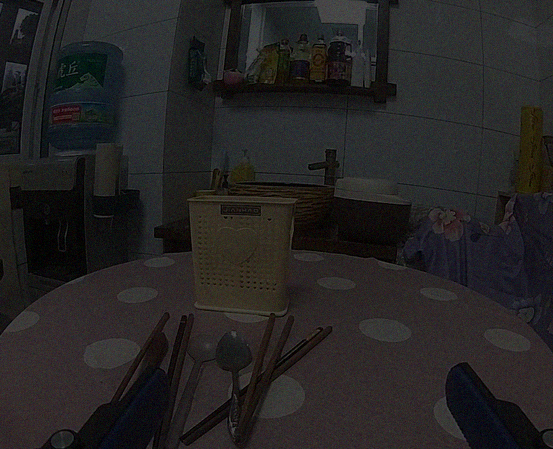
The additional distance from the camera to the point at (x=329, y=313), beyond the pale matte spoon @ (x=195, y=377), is 170 mm.
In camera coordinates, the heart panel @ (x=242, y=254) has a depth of 447 mm.
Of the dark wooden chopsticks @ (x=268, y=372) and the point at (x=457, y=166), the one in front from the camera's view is the dark wooden chopsticks @ (x=268, y=372).
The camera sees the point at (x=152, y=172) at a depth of 1175 mm.
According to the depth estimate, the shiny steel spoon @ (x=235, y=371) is 310 mm from the camera.
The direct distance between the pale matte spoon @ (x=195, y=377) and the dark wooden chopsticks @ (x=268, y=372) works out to 71 mm.
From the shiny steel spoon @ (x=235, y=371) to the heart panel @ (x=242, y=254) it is 172 mm.
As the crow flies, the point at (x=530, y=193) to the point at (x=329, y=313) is 1066 mm.
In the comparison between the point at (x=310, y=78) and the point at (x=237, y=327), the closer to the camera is the point at (x=237, y=327).
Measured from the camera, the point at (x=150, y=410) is 86 mm away.
